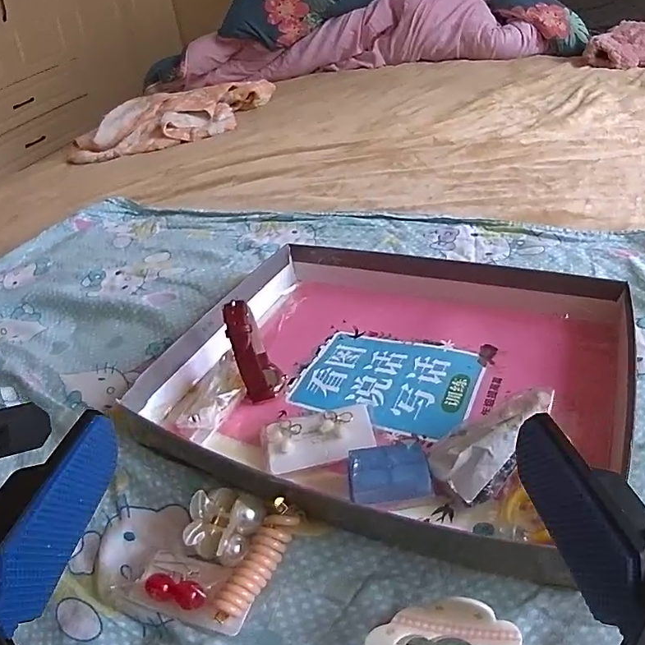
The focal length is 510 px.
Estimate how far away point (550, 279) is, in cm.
35.7
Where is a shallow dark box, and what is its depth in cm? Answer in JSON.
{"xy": [344, 513], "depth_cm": 23.1}
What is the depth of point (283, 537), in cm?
23.6
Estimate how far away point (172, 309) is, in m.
0.458
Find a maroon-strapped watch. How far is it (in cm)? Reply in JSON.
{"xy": [251, 359], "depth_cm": 31.5}
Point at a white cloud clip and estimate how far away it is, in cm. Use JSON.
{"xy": [447, 643], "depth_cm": 17.1}
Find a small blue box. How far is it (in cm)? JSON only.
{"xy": [391, 470], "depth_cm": 24.6}
